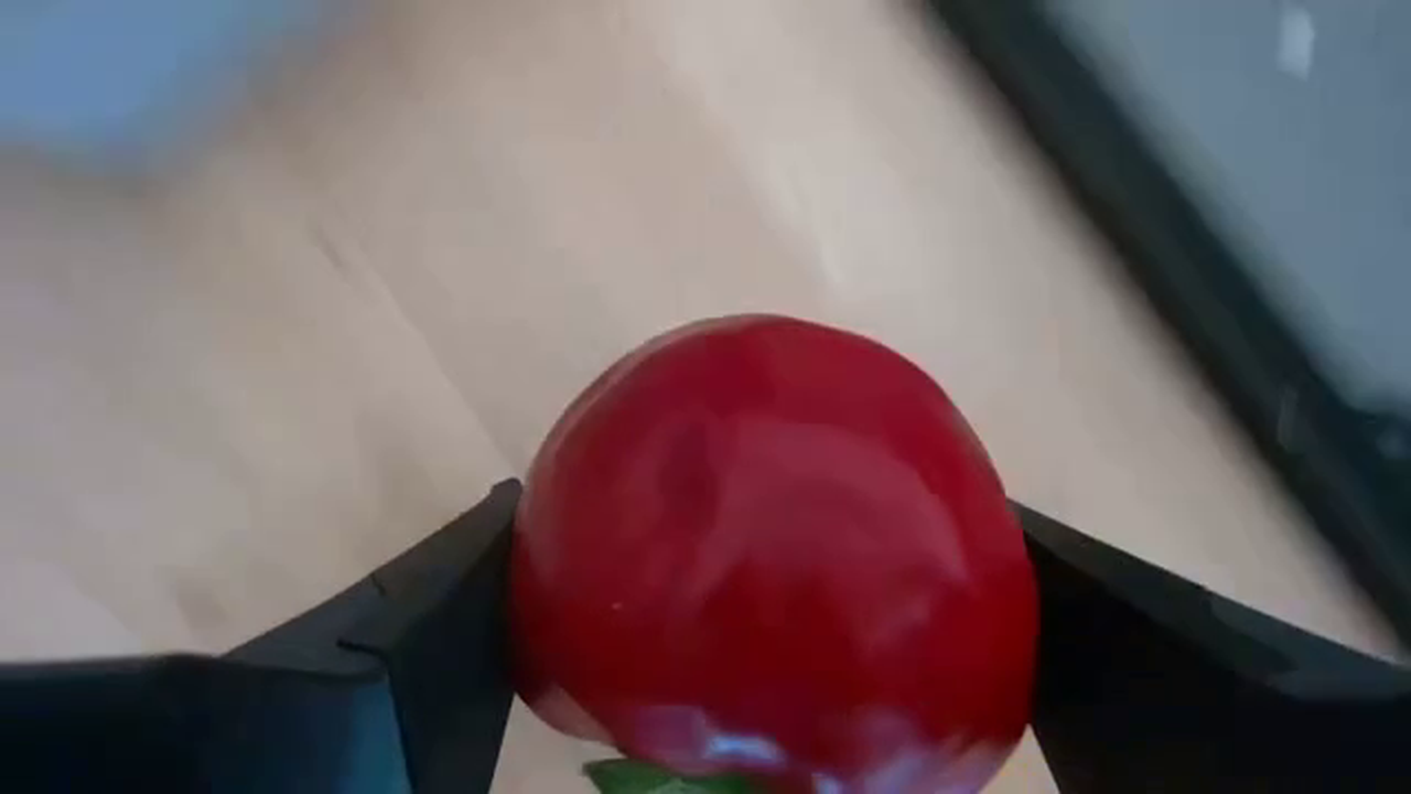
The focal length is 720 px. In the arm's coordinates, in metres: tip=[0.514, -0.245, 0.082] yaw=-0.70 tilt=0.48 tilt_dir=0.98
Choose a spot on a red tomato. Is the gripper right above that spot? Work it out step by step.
Red tomato: at (777, 603)
Going straight down, the gripper lands at: (779, 520)
Offset right in the image ~ -0.002 m
Offset up in the image ~ -0.006 m
Image right, in the arm's axes = (cos(yaw), sin(yaw)) = (cos(-0.70), sin(-0.70)) = (0.765, -0.644)
Image up, in the arm's axes = (-sin(yaw), cos(yaw)) = (0.644, 0.765)
Move = offset right * image right + offset up * image up = -0.002 * (0.765, -0.644) + (-0.006) * (0.644, 0.765) = (-0.005, -0.003) m
Target = tip + move = (0.514, -0.245) + (-0.005, -0.003) = (0.509, -0.248) m
Length of the move = sqrt((-0.005)**2 + (-0.003)**2) = 0.006 m
Lined up (within 0.02 m)? 0.006 < 0.02, so yes
